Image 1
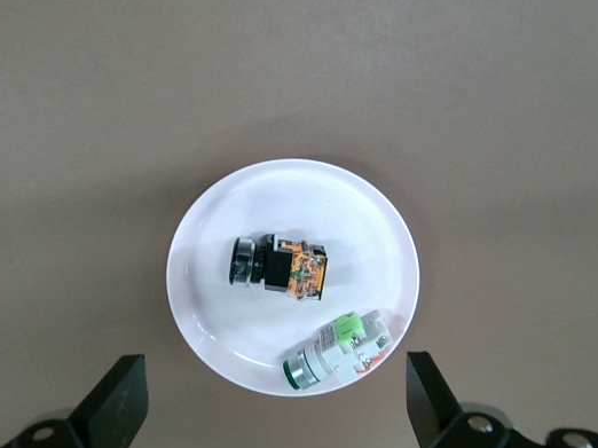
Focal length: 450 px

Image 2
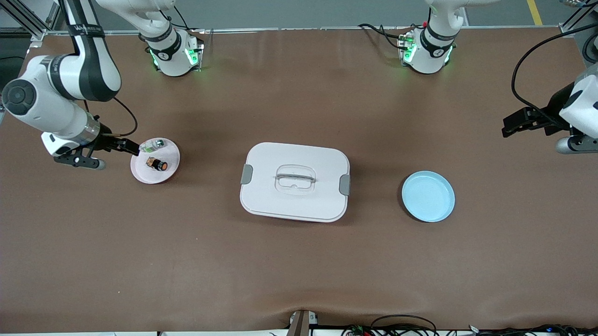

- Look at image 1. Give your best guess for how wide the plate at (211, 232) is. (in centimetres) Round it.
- 19 centimeters
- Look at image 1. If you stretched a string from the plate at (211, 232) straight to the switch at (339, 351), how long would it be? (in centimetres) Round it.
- 13 centimeters
